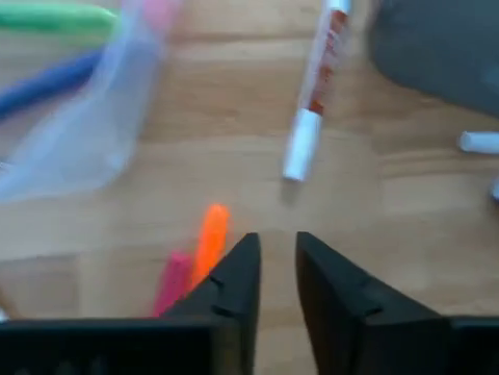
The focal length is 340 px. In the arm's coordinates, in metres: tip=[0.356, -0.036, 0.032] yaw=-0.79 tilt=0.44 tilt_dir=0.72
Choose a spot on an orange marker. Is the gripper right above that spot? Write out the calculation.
Orange marker: at (211, 239)
Spot straight below the gripper: (268, 236)
Gap right in the picture ≈ -0.025 m
Gap up in the picture ≈ -0.001 m
Picture right, in the arm's axes = (cos(yaw), sin(yaw)) = (cos(-0.79), sin(-0.79)) = (0.704, -0.710)
Picture up, in the arm's axes = (-sin(yaw), cos(yaw)) = (0.710, 0.704)
Move = gap right · picture right + gap up · picture up = -0.025 · (0.704, -0.710) + (-0.001) · (0.710, 0.704) = (-0.018, 0.017) m
Goal = tip + move = (0.356, -0.036) + (-0.018, 0.017) = (0.338, -0.019) m
Distance to move = √((-0.018)² + 0.017²) = 0.025 m
Lined up (within 0.02 m)? 0.025 ≥ 0.02, so no
